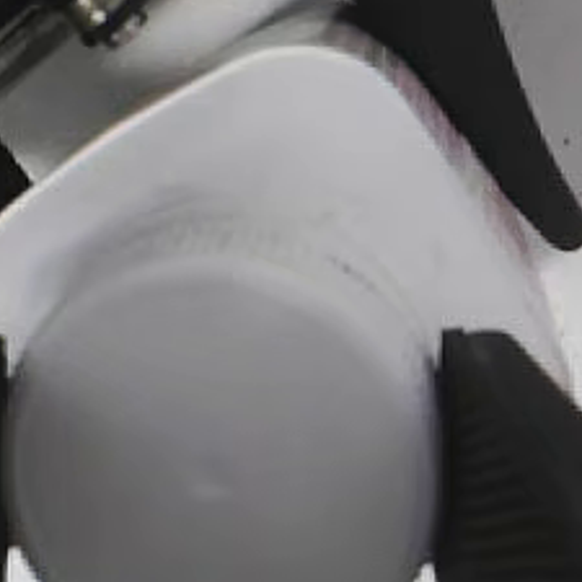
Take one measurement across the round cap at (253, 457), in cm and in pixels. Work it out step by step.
True size ≈ 3.5 cm
Edges: (9, 470), (435, 449)
Size in pixels = sqrt((435 - 9)^2 + (470 - 449)^2) = 427 px
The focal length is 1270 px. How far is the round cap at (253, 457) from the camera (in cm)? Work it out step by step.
Depth = focal length * true size / size in pixels = 1270 * 3.5 / 427 = 10.4 cm
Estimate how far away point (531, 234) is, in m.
0.216
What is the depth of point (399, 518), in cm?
10.4
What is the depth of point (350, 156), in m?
0.127
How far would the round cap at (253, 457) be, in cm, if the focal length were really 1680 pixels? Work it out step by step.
Depth = focal length * true size / size in pixels = 1680 * 3.5 / 427 = 13.8 cm
